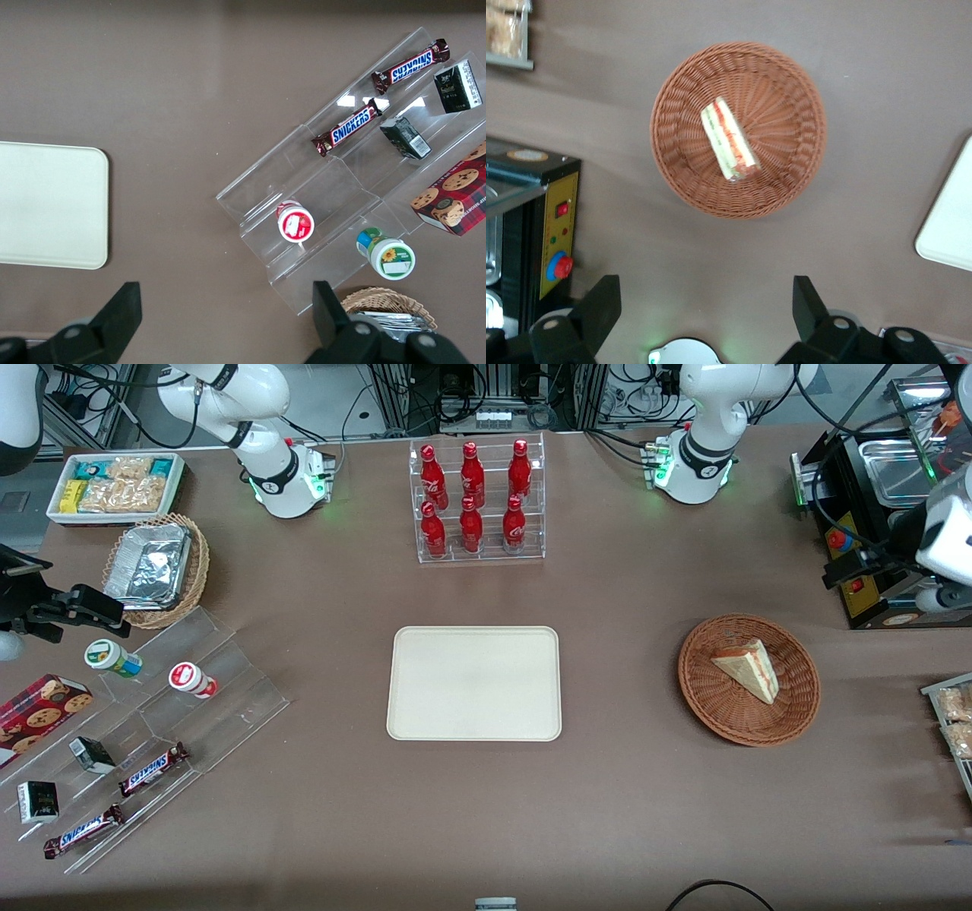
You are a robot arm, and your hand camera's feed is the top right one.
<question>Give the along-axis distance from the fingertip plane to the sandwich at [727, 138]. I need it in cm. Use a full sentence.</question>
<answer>Ignoring sideways offset, the sandwich at [727, 138] is ahead of the fingertips along the tool axis by 31.0 cm.</answer>
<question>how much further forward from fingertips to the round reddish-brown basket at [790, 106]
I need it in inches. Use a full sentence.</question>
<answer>In the pointing direction, the distance still to close between the jaws and the round reddish-brown basket at [790, 106] is 14.7 in.</answer>
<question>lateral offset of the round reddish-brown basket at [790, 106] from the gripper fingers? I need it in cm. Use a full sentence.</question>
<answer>The arm's lateral step to align the jaws with the round reddish-brown basket at [790, 106] is 11.8 cm right.</answer>
